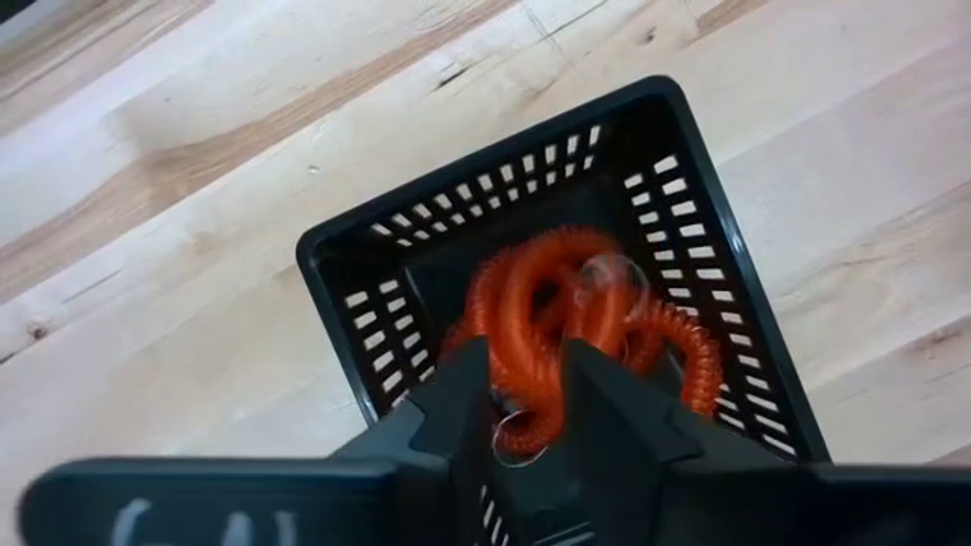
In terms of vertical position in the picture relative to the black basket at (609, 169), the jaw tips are further down.
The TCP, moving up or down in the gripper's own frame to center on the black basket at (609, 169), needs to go 3.2 cm up.
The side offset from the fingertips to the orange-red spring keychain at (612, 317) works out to 2.6 cm to the right.
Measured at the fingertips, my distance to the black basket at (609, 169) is 9.4 cm.
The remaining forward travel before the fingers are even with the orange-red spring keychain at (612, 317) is 3.7 cm.
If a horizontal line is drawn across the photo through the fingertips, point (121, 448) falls below it.
